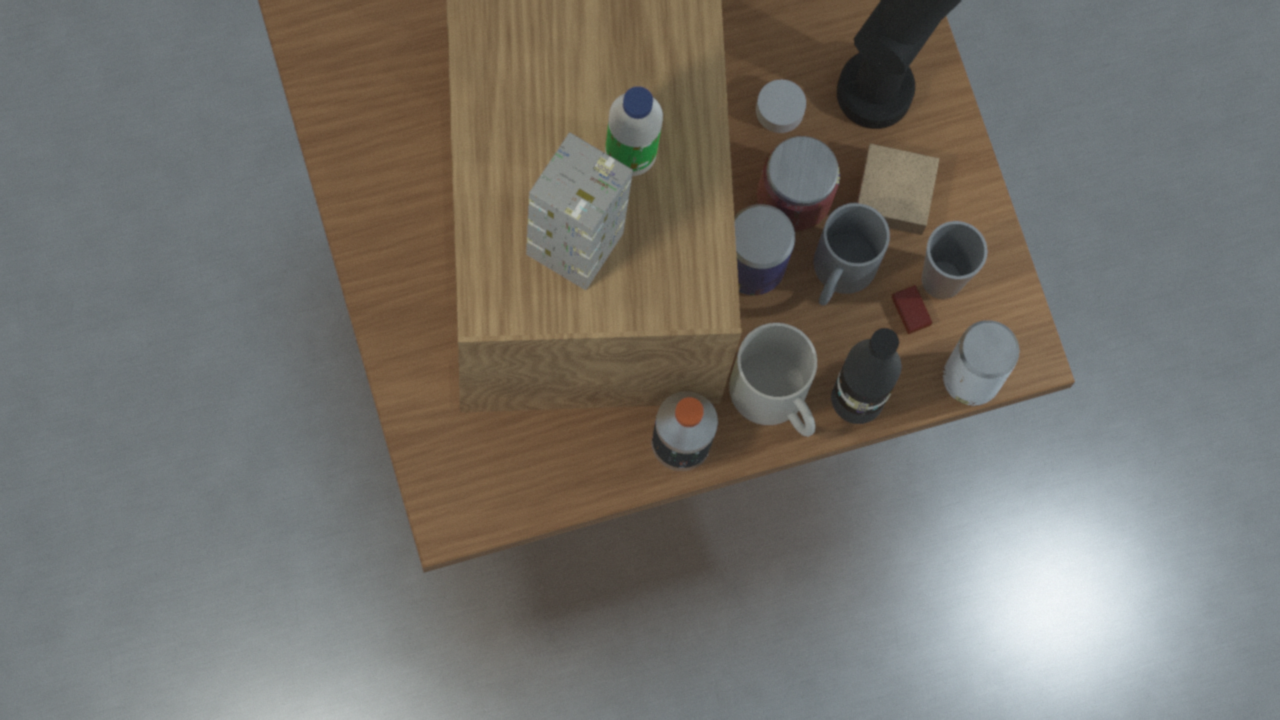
Query: What's the 3D distance the mug at 850,249 to the box at 577,210?
a: 0.31 m
b: 2.18 m
c: 1.13 m
d: 0.59 m
Result: d
Query: What's the depth to the cap at 780,106?
a: 7.19 m
b: 3.38 m
Result: b
Query: Work out whether the box at 577,210 or pixel 1067,57 is the more distant one.
a: pixel 1067,57
b: the box at 577,210
Result: a
